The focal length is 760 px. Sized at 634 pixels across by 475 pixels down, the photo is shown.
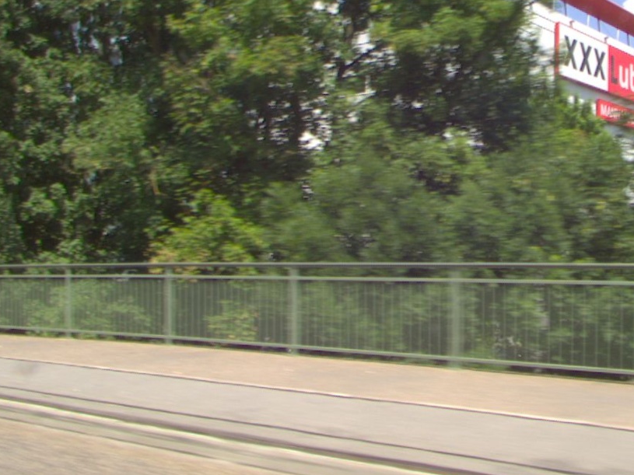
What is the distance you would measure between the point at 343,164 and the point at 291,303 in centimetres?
441

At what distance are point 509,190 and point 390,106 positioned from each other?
13.6ft

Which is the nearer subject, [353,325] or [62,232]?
[353,325]

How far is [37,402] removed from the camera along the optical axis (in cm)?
746

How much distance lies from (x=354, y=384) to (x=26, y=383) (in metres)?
3.38

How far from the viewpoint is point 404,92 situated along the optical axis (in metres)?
16.1

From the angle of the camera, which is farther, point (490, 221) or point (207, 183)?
point (207, 183)

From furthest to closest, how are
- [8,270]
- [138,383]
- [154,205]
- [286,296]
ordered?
1. [154,205]
2. [8,270]
3. [286,296]
4. [138,383]

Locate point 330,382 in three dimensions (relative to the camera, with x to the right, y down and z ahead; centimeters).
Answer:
(15, 144, 785)

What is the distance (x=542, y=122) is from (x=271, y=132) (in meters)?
6.14

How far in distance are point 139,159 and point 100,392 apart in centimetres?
950

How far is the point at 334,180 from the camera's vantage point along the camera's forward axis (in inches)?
492

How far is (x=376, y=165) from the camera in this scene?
1220cm

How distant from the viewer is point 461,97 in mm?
15790

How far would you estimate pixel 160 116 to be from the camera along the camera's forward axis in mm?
19318

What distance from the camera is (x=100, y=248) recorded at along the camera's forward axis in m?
19.4

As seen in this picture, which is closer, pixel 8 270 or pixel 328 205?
pixel 328 205

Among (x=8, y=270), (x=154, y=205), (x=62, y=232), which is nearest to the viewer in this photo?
(x=8, y=270)

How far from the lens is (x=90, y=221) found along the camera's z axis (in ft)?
68.5

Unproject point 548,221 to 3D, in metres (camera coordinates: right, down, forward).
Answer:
(3.84, -0.26, 12.34)

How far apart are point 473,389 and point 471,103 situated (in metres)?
8.97

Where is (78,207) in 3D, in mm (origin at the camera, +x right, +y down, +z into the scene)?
(-5581, -674, 19028)

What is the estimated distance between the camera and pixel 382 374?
27.2ft
